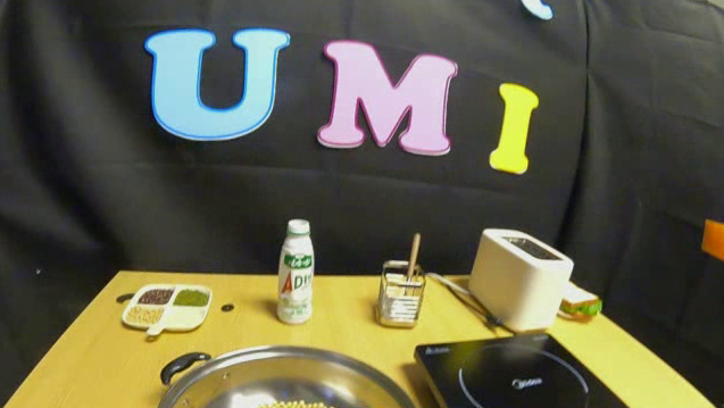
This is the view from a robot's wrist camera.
Query: Need the camera-distance difference: the divided snack dish at (165, 307) minus the flat black induction cooktop at (531, 405).
Result: 21.5 cm
Query: Need the camera-distance difference: the point at (589, 174) minus the point at (169, 61).
Result: 41.9 cm
Query: Need the camera-distance difference: the point at (414, 175) minus the small bottle at (294, 258).
Result: 34.7 cm
Query: I want to know how far the white toaster at (518, 279) is from the point at (177, 44).
Result: 93.2 cm
